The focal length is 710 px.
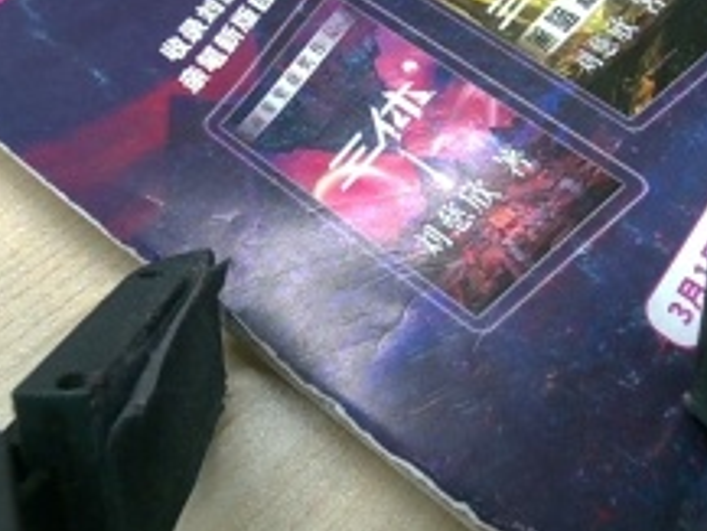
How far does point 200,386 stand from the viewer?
0.276ft

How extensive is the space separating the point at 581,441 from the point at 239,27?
0.079m

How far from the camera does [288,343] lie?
0.096 m

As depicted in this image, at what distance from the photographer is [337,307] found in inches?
3.65

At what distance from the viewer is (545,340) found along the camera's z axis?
3.58 inches

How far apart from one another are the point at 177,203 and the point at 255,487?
44 millimetres

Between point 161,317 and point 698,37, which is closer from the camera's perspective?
point 161,317

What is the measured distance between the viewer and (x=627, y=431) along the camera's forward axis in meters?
0.087

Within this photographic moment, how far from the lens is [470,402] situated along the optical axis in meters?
0.088

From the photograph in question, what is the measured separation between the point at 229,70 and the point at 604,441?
0.074m

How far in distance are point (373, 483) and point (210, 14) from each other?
7.6 centimetres

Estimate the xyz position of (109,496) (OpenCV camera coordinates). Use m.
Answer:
(-0.022, 0.021, 0.066)

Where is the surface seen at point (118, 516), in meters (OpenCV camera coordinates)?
(-0.021, 0.023, 0.067)

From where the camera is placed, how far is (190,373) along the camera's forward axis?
0.267 ft

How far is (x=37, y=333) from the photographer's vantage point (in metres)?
0.108

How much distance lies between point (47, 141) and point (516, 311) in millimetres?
80

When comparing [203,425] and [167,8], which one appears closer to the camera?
[203,425]

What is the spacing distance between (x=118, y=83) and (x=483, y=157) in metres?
0.055

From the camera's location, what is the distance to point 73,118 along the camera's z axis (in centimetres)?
11.6

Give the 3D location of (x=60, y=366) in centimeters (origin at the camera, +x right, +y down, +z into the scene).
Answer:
(-2.7, 0.9, 6.8)

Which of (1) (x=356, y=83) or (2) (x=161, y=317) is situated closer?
(2) (x=161, y=317)
